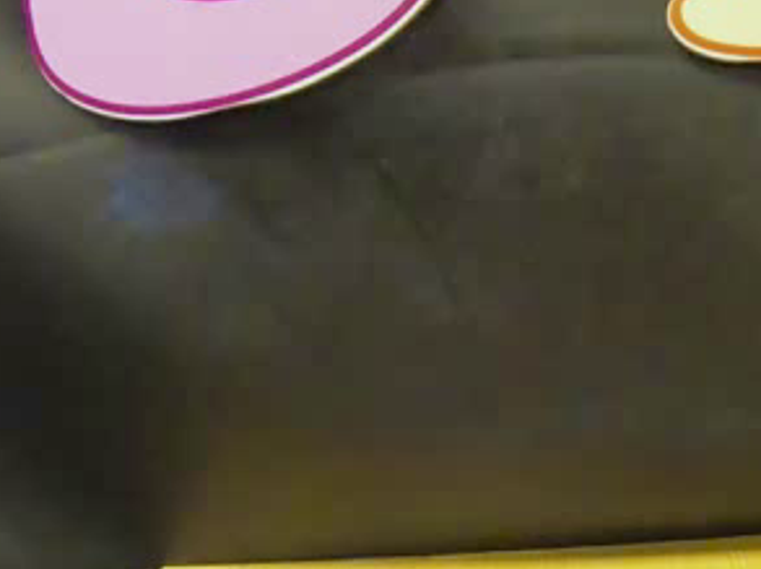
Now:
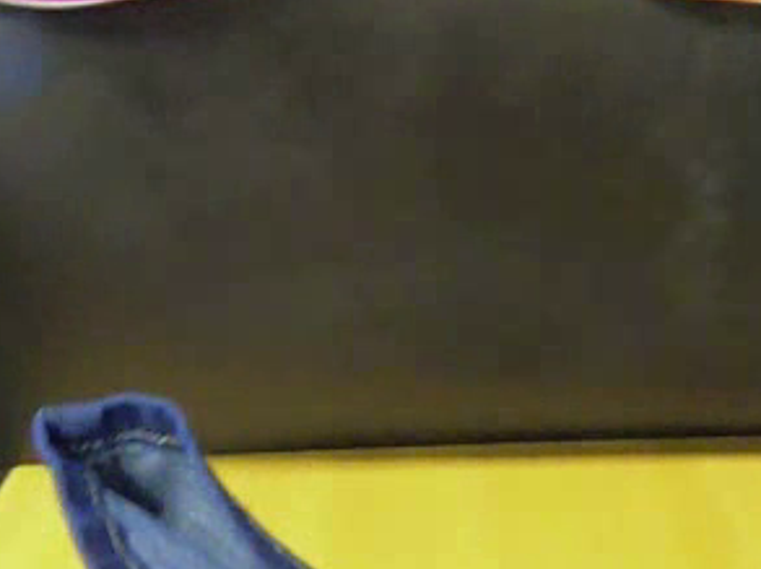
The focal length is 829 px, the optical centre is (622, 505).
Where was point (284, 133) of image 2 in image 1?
[383, 236]
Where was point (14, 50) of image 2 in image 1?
[127, 163]
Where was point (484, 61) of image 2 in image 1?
[561, 150]
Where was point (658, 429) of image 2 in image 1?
out of view
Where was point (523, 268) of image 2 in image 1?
[634, 356]
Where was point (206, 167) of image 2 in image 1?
[315, 272]
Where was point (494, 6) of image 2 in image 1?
[561, 95]
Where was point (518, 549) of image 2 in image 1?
out of view
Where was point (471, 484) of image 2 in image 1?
out of view
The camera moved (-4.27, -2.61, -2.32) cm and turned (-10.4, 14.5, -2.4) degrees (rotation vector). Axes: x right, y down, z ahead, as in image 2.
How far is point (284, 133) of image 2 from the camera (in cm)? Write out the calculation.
In image 1: (383, 236)
Lens distortion: too large to triangulate
Depth by eye ≈ 34.4 cm
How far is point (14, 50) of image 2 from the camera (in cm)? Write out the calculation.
In image 1: (127, 163)
Lens distortion: too large to triangulate
Depth by eye ≈ 26.3 cm
